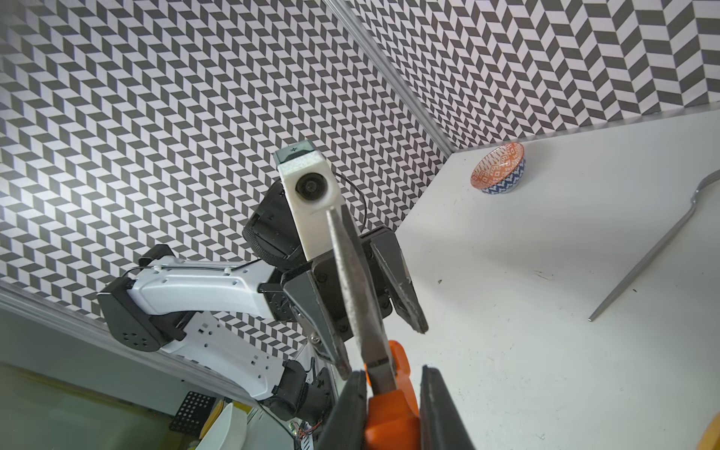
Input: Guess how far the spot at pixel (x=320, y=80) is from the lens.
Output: ~68.1 cm
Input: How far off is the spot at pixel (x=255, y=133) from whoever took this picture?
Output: ~64.9 cm
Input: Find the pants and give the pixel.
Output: not visible
